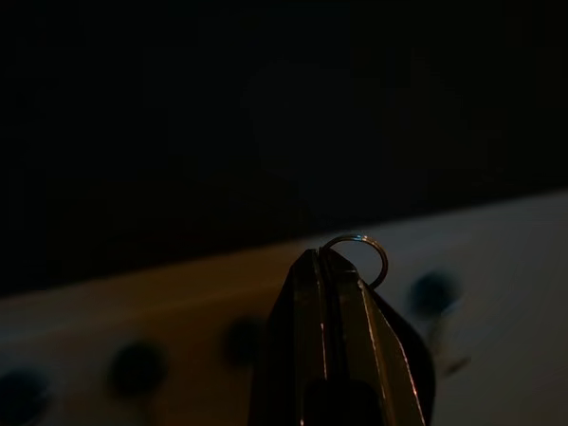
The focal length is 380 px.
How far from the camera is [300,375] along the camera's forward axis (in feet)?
0.237

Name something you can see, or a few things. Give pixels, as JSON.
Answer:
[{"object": "thin metal key ring", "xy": [356, 236]}]

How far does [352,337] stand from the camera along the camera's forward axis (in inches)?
2.87

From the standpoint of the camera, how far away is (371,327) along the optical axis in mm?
75

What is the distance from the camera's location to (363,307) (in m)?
0.080

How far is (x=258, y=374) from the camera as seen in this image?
7.5 centimetres

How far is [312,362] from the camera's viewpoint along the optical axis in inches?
2.84

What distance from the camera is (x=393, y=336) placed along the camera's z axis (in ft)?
0.253
